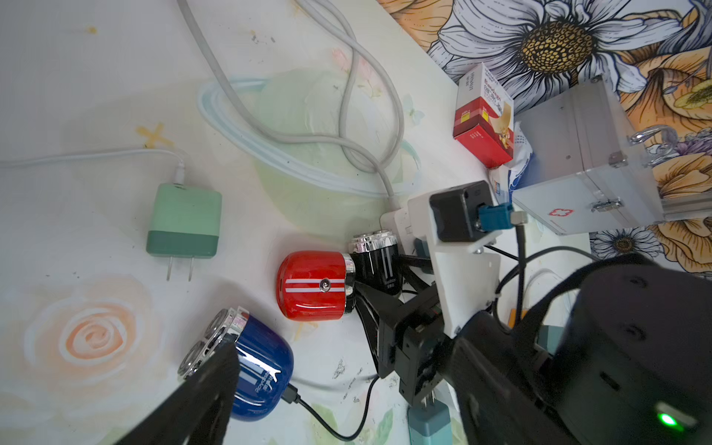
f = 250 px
A hand reaching in from which edge of the photo is more likely to knock the green adapter, right or left?
Left
In a horizontally mirrored copy of this shot, the green adapter sits on which side of the red shaver, left or right?
Right
